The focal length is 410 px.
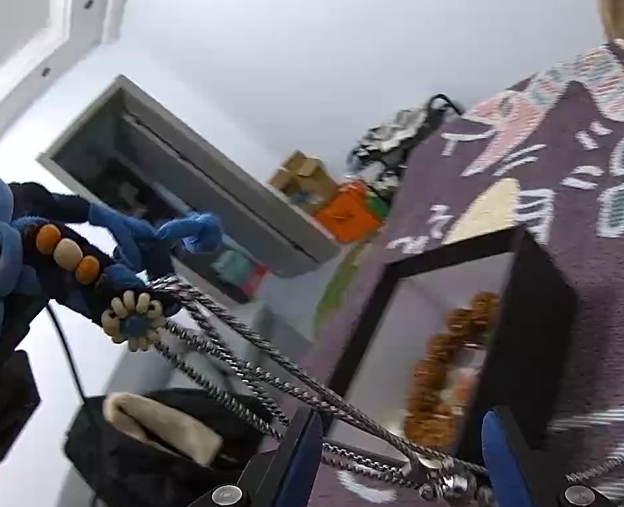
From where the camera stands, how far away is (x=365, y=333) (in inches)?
9.18

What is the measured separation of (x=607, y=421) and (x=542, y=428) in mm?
30

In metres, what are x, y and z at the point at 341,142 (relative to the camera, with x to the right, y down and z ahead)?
(0.155, -0.652, 2.341)

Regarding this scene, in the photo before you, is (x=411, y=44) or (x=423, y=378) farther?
(x=411, y=44)

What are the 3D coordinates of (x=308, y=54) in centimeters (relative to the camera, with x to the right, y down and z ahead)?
(-6.6, -102.7, 193.9)

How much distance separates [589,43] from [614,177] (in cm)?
147.6

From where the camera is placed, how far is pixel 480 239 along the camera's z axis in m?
0.187

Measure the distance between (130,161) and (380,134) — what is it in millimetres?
2212

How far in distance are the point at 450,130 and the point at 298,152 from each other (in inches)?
88.08

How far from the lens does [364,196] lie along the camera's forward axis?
2461 millimetres

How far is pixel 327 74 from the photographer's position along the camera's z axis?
1.980 metres

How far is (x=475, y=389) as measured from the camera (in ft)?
0.419

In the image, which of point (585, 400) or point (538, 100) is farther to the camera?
point (538, 100)

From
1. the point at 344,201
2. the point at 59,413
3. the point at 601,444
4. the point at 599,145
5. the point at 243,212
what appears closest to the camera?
the point at 601,444

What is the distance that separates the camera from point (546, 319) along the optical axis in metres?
0.157

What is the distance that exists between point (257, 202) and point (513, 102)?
258.2 centimetres

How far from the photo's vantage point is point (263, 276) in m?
3.910

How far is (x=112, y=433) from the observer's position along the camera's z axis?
0.850 m

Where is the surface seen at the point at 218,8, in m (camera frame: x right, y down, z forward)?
(-0.578, -1.346, 1.924)

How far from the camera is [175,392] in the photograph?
1.071 meters

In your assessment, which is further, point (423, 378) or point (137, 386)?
point (137, 386)

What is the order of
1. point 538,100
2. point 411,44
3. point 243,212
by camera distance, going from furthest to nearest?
point 243,212 > point 411,44 > point 538,100

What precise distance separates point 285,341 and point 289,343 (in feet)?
0.056
